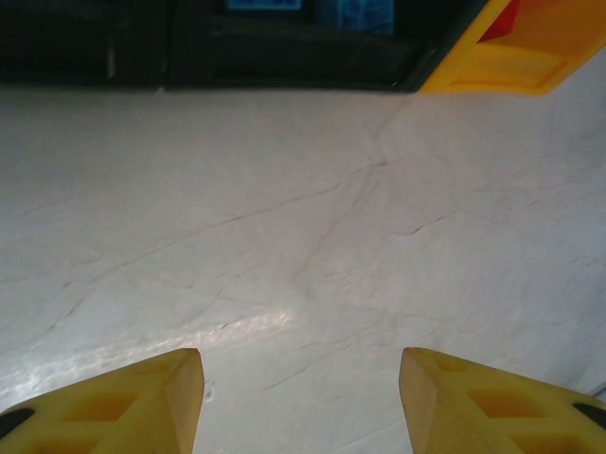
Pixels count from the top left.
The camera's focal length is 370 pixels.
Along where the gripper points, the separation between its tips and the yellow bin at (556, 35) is 18.5 centimeters.
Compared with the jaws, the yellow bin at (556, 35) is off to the right.
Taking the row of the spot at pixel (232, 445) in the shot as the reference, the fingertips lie above it.
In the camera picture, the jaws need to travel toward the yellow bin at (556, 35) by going up.
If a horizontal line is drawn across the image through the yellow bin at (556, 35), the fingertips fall below it.
